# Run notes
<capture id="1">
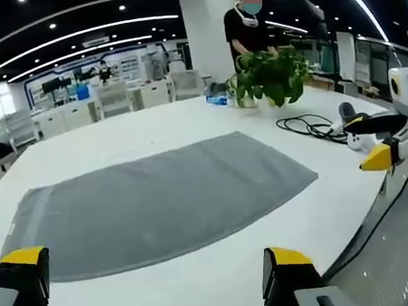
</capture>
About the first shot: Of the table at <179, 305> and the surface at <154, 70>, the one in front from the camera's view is the table at <179, 305>.
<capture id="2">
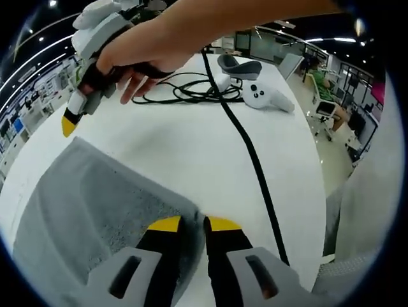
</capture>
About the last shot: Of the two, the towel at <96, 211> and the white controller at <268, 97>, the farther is the white controller.
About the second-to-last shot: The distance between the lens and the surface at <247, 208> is 332mm.
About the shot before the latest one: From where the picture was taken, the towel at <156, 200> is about 365mm away.
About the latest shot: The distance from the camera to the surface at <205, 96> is 287mm.
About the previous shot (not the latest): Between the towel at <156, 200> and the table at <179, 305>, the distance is 218mm.
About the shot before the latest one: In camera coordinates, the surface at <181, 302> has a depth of 182mm.
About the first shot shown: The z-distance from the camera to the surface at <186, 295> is 191mm.
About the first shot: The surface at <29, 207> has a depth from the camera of 329mm.
